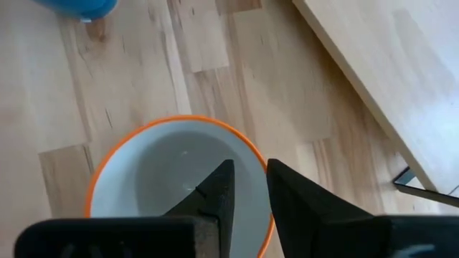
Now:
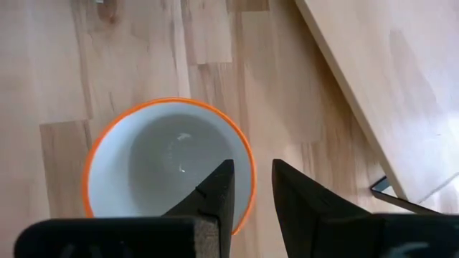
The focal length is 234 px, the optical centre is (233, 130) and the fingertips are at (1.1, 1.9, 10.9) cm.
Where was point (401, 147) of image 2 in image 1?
[422, 134]
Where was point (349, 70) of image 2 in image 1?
[354, 58]
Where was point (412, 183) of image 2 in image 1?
[439, 172]
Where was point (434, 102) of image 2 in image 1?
[453, 80]
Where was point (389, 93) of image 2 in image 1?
[401, 77]
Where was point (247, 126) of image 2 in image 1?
[252, 130]
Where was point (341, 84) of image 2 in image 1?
[347, 74]
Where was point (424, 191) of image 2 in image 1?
[454, 180]
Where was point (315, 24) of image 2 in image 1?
[312, 15]
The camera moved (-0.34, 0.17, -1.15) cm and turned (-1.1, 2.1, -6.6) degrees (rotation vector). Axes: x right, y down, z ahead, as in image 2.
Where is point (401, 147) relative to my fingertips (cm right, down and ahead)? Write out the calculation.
Match in image 1: (422, 134)
Lens distortion: small
With the camera's turn undone = (422, 134) rotated by (1.1, -2.1, 6.6) degrees = (407, 150)
Shift in x = 407 - 401 = 6 px, too small to triangulate
Depth by eye ≈ 20.6 cm
Right of the camera ≈ 15.0 cm
Down from the camera ≈ 1.5 cm
Offset = (right, down, depth) - fingertips = (15.0, 1.5, 20.6) - (1.1, 1.9, 10.9) = (13.9, -0.4, 9.7) cm
If I closed now, would that point be between the fingertips? no
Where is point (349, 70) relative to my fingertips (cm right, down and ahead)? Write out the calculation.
Match in image 1: (354, 58)
Lens distortion: small
With the camera's turn undone = (354, 58) rotated by (1.1, -2.1, 6.6) degrees = (352, 68)
Shift in x = 352 - 349 = 3 px, too small to triangulate
Depth by eye ≈ 19.9 cm
Right of the camera = (x - centre x) · depth / focal length = (349 - 233) · 19.9 / 234 = 9.9 cm
Down from the camera = (y - centre y) · depth / focal length = (70 - 130) · 19.9 / 234 = -5.1 cm
Offset = (right, down, depth) - fingertips = (9.9, -5.1, 19.9) - (1.1, 1.9, 10.9) = (8.8, -7.0, 9.0) cm
If I closed now, would that point be between the fingertips? no
